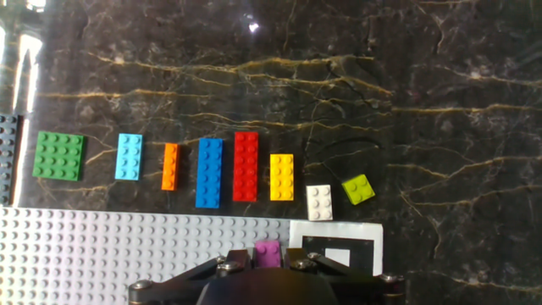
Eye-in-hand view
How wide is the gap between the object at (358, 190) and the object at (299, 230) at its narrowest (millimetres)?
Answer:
14 millimetres
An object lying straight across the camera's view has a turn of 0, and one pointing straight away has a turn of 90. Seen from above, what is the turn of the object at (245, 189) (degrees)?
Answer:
88°
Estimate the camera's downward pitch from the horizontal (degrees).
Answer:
87°
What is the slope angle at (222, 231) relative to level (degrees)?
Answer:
1°
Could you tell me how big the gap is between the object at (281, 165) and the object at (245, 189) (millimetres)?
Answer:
8 millimetres
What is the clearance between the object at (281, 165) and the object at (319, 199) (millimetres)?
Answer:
10 millimetres
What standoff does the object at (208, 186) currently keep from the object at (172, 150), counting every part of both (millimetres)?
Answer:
14 millimetres
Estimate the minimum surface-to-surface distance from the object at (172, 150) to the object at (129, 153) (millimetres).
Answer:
17 millimetres
